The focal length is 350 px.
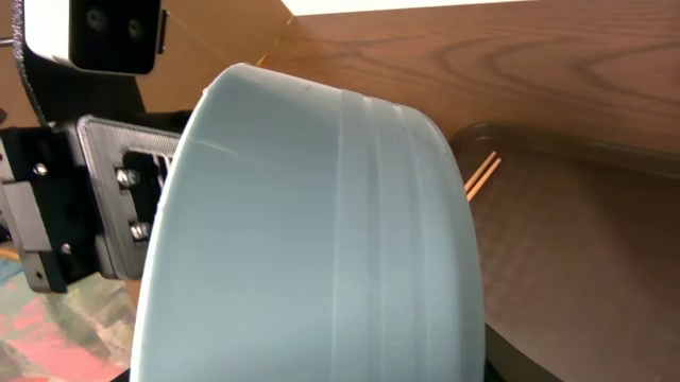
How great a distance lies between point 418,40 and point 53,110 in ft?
1.791

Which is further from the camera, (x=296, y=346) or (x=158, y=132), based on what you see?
(x=158, y=132)

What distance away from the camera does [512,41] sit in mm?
462

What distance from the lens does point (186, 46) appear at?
0.779 meters

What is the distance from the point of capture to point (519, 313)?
12.68 inches

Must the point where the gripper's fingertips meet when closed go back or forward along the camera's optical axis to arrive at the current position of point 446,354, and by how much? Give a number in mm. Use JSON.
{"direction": "back", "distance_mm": 42}

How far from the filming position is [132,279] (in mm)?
135

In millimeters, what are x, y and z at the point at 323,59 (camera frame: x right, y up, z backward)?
(-28, 274, -728)

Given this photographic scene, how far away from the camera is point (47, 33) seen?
5.27 inches

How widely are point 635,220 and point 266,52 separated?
0.846m

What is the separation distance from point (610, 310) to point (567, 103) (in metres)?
0.222

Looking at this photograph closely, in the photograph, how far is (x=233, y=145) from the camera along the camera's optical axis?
5.5 centimetres

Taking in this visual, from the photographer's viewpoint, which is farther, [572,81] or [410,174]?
[572,81]

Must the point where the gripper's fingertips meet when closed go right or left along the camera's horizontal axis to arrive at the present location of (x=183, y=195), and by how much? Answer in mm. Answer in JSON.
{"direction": "left", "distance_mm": 22}

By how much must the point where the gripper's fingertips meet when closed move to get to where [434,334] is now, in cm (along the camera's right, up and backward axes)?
(1.5, 1.2, 4.2)

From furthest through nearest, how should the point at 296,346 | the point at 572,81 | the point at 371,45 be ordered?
the point at 371,45
the point at 572,81
the point at 296,346

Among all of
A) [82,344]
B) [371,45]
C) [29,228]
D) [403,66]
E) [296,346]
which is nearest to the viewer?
[296,346]

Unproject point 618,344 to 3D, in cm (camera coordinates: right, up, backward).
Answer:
(22.6, -12.4, -27.3)

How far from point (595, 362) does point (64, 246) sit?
1.199 feet

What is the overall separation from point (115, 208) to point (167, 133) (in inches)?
1.41

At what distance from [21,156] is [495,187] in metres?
0.393

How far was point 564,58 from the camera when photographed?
407mm

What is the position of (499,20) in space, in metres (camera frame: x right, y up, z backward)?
(0.234, 0.243, -0.491)

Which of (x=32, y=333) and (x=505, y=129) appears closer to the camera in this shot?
(x=505, y=129)

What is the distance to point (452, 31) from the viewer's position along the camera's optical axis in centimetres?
53.9

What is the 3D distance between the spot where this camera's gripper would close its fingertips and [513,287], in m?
0.301

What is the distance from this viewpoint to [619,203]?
0.312m
